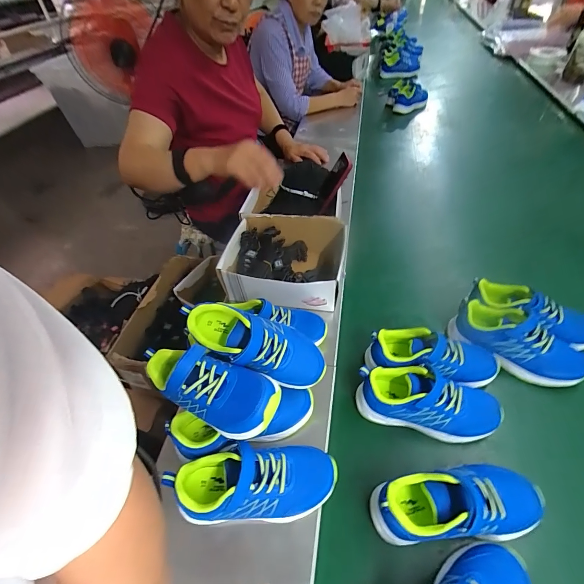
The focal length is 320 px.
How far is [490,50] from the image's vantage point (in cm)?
175.2

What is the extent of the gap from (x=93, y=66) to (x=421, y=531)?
7.897 ft

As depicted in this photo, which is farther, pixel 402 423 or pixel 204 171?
pixel 204 171

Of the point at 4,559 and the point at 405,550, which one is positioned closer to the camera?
the point at 4,559

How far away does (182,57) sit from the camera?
2.439 ft

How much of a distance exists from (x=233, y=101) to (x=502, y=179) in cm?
81.9

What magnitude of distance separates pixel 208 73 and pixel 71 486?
0.884 m

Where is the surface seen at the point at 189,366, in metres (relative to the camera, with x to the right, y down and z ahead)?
(-0.129, 0.094, 0.404)

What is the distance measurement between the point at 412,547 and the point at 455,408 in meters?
0.184

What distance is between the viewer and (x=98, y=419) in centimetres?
19.2

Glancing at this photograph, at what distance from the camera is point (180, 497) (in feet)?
1.239

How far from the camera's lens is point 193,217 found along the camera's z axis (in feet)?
3.564

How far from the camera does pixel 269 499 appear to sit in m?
0.384

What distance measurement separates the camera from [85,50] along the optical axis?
1.734m

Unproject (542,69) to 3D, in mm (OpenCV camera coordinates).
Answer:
(1165, -1036, 1491)

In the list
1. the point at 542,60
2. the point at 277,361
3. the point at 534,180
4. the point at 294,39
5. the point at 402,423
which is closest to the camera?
the point at 277,361

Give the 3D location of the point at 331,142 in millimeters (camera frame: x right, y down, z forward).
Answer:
(166, -630, 1351)

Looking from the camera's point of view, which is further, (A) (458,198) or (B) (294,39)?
(B) (294,39)

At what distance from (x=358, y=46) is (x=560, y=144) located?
3.548 feet

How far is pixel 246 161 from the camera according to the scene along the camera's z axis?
1.798ft

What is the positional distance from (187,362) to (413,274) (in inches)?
21.18

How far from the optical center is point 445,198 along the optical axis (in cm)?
98.6

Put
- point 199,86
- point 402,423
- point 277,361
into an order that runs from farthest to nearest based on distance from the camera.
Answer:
point 199,86 → point 402,423 → point 277,361
